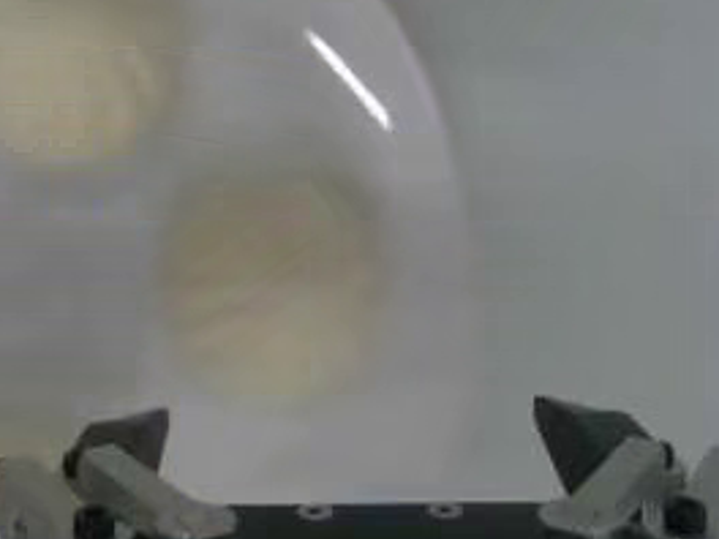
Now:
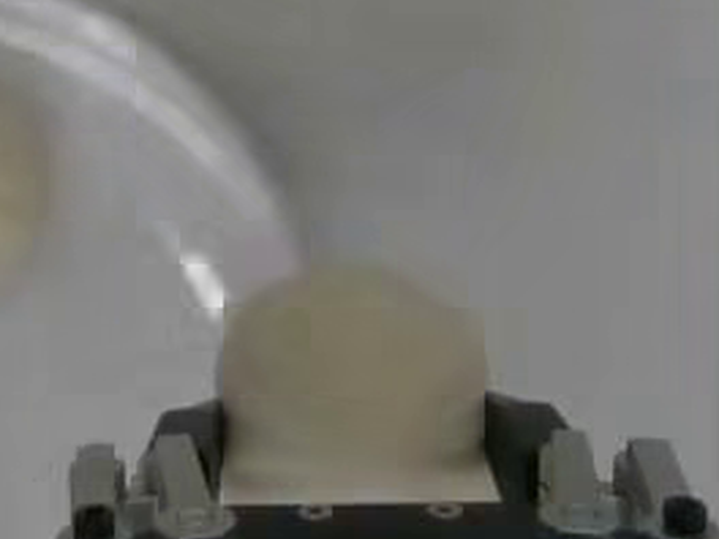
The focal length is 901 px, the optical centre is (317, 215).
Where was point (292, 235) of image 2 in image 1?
[432, 89]
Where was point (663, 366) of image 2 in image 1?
out of view
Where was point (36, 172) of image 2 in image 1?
[172, 19]
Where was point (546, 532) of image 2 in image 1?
on the gripper
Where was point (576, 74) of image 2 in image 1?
out of view
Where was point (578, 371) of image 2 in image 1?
[701, 231]
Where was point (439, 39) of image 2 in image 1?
out of view
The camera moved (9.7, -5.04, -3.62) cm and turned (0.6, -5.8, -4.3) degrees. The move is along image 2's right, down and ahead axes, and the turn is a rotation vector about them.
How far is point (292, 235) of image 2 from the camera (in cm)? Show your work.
Match in image 1: (432, 89)
Lens distortion: small
Corrected for the turn = (432, 89) rotated by (-0.6, 5.8, 4.3) degrees = (535, 109)
Parallax in x = 535 - 292 = 243 px
Pixels from centre = 535 - 317 = 218 px
Depth = (focal length * move right - pixels from centre * move ahead) / parallax = (901 * 9.7 - 218 * (-3.62)) / 243 = (8739.7 - (-789.16)) / 243 = 9528.86 / 243 = 39.2 cm
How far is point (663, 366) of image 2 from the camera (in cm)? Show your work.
Match in image 1: out of view, so can't triangulate
Depth by eye ≈ 46.9 cm
